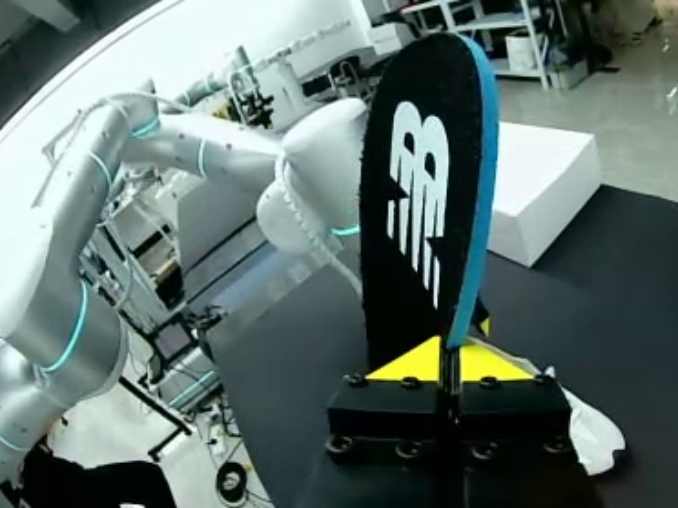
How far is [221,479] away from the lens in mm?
1587

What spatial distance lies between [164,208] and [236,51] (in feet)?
9.65

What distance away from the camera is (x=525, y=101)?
2.99 meters

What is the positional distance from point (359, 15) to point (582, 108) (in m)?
3.23

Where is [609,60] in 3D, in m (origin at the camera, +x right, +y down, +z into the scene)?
(2.678, -1.970, 2.815)

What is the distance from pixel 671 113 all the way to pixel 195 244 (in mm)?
3124

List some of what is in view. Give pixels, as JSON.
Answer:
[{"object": "insole", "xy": [423, 206]}]

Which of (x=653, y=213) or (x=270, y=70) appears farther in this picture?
(x=270, y=70)

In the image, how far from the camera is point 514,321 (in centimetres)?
62.5

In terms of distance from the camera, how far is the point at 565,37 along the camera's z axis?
8.589 ft

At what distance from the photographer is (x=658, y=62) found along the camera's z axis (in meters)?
2.34

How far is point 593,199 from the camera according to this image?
71.5cm

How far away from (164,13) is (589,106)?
4.70 meters

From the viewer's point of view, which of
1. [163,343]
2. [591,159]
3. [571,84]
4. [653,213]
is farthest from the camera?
[571,84]

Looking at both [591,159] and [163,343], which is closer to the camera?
[591,159]

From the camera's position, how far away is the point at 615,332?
0.49m

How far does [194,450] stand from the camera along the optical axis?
6.094 feet

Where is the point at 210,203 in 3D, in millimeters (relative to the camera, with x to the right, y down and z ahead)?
(-725, -253, 2040)
